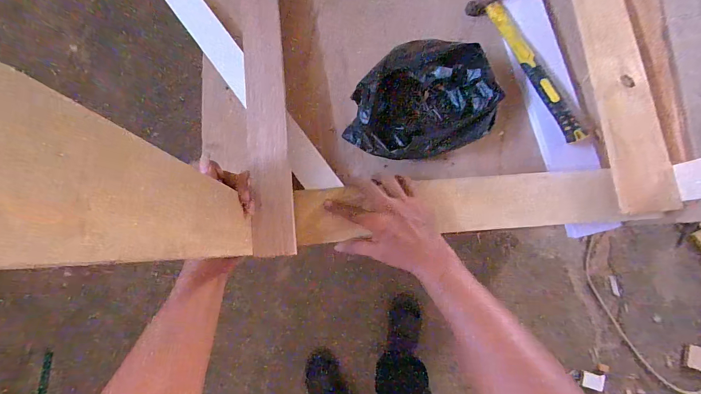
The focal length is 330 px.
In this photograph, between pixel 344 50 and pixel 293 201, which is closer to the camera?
pixel 293 201

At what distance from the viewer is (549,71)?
1.596 feet

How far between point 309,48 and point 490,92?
29.4 cm

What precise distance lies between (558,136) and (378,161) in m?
0.276

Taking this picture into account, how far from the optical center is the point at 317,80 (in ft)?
1.744

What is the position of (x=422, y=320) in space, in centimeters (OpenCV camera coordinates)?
(9.3, 15.9, 42.0)

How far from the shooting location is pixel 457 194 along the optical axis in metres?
0.487

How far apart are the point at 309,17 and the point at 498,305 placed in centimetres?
51.8

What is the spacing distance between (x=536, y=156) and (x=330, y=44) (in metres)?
0.379

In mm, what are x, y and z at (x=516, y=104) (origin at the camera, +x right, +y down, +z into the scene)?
(268, -149, 527)

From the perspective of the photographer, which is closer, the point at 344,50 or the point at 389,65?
the point at 389,65

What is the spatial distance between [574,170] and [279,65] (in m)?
0.467

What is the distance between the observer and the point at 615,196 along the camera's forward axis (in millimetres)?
463

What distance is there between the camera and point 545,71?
1.604ft

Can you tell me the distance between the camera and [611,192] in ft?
1.528

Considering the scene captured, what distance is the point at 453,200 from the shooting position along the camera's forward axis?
0.480 meters

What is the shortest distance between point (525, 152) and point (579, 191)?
94 mm

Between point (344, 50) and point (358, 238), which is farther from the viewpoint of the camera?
point (344, 50)

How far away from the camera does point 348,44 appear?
0.569 metres

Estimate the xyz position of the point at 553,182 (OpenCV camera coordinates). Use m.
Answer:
(0.305, -0.022, 0.491)

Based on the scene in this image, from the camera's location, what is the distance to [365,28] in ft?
1.901
